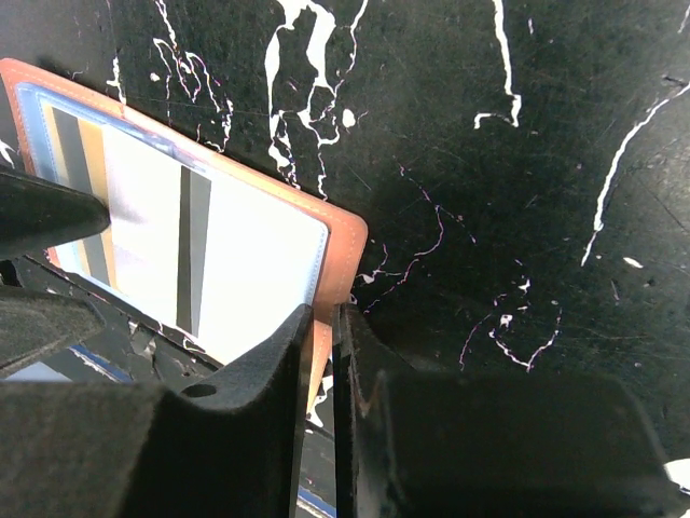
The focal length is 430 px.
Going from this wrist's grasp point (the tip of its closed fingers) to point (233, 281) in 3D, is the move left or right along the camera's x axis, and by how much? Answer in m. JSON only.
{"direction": "left", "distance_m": 0.036}

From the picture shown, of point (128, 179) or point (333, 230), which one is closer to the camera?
point (333, 230)

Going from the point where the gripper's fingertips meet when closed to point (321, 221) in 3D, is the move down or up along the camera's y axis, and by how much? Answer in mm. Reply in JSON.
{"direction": "up", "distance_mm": 30}

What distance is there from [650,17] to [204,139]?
0.123 metres

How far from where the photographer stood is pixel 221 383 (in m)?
0.079

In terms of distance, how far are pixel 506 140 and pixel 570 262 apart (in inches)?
1.39

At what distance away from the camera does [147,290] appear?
7.80 inches

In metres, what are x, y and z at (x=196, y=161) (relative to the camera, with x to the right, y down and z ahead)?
(-0.052, -0.035, 0.146)

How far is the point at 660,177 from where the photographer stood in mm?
89

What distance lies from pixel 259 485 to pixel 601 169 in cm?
9.3

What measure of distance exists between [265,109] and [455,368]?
4.04 inches

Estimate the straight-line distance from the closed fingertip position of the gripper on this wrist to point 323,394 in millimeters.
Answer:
54

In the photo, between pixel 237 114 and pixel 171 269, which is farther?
pixel 171 269

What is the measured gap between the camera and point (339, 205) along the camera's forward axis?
13.1 centimetres

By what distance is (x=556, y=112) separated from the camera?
0.092 m

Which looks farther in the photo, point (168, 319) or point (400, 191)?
point (168, 319)

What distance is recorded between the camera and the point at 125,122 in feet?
0.504

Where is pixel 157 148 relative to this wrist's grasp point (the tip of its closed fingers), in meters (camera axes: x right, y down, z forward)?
(-0.060, -0.058, 0.003)

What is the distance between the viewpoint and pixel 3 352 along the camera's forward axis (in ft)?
0.387

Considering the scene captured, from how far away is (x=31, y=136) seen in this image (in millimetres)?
180

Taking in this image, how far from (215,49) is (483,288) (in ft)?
0.344

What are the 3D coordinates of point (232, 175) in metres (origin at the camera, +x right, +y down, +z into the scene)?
(-0.038, -0.030, 0.143)

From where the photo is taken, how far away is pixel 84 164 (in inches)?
6.83

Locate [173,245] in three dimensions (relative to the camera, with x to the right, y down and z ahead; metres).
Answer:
(-0.071, -0.007, 0.173)

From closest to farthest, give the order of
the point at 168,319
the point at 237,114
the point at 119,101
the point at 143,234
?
the point at 237,114
the point at 119,101
the point at 143,234
the point at 168,319

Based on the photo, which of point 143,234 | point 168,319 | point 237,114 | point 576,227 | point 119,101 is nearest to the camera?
point 576,227

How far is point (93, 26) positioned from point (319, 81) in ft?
0.288
